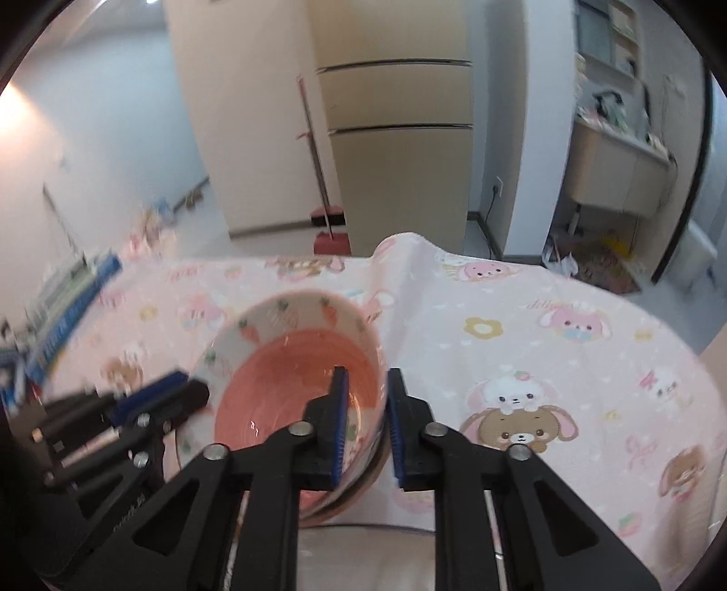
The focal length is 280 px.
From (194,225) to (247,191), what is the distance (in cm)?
102.2

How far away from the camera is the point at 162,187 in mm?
2200

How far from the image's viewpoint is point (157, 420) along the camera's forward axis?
97mm

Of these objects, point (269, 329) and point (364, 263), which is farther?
point (364, 263)

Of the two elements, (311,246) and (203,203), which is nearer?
(311,246)

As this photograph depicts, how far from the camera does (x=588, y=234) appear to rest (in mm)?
1442

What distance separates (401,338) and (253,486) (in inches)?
6.85

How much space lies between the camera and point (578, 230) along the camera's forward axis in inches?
57.84

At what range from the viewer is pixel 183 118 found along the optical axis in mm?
2189

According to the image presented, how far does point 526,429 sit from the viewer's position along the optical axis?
0.503 ft

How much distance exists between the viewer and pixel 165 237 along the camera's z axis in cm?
205.5

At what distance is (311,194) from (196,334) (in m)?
1.430

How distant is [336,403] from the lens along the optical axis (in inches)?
3.71

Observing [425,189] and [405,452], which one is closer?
[405,452]

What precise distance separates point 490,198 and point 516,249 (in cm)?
32.6

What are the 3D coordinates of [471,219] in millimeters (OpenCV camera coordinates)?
(686, -531, 1604)

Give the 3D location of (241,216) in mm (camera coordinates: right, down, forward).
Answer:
(-800, -578, 1664)
